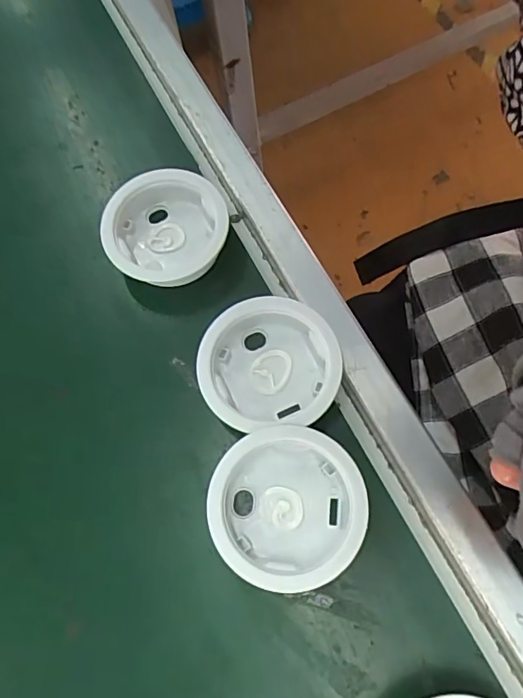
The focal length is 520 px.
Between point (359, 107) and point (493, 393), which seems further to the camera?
point (359, 107)

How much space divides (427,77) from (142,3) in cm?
111.1

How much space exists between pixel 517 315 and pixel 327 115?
1001mm

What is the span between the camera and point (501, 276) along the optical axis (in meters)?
0.399

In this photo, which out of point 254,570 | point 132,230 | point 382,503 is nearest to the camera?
point 254,570

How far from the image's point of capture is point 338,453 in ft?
0.823

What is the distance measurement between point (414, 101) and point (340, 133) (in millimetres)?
221

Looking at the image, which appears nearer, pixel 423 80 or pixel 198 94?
pixel 198 94

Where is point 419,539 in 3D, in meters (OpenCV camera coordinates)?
(0.078, 0.094, 0.258)

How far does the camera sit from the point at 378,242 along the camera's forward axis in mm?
1221

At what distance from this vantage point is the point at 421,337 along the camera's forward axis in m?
0.414

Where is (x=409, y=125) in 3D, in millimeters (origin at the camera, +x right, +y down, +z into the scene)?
(371, -560, 1313)

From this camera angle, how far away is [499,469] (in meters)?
0.197

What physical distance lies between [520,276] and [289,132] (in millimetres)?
945

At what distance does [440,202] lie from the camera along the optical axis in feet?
4.113

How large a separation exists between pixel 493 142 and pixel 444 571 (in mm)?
1313

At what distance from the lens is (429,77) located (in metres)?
1.284

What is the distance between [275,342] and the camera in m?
0.291

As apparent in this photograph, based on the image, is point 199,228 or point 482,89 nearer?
point 199,228

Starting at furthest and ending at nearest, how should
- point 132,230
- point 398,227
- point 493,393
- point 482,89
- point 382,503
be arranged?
1. point 482,89
2. point 398,227
3. point 493,393
4. point 132,230
5. point 382,503

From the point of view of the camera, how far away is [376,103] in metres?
1.250

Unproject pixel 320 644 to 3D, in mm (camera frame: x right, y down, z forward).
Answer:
(27, 136, 241)

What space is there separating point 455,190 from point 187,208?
42.55 inches
